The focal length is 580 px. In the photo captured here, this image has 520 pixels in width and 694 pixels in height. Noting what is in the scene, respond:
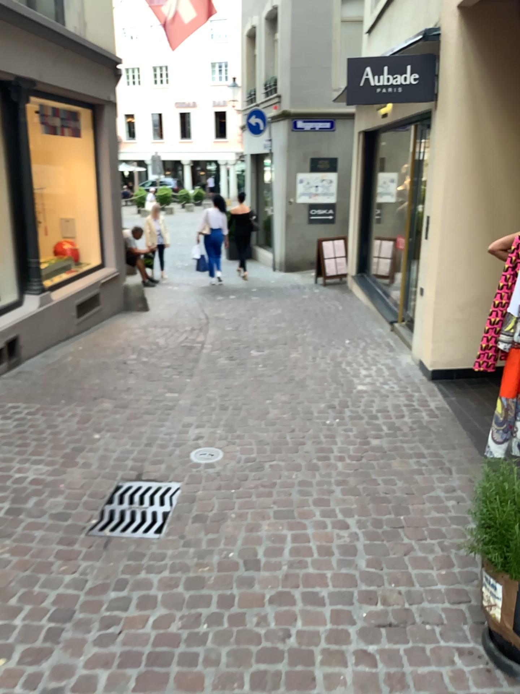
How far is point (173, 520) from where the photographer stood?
2.93 meters

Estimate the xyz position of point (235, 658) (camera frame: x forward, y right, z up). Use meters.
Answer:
(2.01, -0.08, -1.10)

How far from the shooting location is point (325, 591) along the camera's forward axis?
2.35 m

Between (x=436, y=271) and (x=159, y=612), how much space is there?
11.3 ft

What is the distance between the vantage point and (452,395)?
4.61m

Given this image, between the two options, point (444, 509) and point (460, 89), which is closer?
point (444, 509)

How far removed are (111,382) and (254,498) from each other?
227cm

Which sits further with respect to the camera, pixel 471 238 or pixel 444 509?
pixel 471 238

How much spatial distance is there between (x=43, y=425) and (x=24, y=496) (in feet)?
3.14

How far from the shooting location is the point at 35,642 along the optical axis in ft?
6.90

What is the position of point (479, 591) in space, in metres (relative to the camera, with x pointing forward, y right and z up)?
(2.14, 0.81, -0.92)

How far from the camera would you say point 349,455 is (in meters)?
3.58

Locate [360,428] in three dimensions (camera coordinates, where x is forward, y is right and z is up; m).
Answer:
(3.98, 0.69, -0.60)

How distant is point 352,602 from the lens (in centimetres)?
229

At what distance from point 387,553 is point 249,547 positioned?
619mm

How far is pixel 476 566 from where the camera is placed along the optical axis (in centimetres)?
222

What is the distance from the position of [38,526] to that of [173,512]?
658 mm

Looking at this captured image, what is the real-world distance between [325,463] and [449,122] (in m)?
2.78

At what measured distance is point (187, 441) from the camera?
3834mm

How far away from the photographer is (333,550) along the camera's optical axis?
2.63 metres
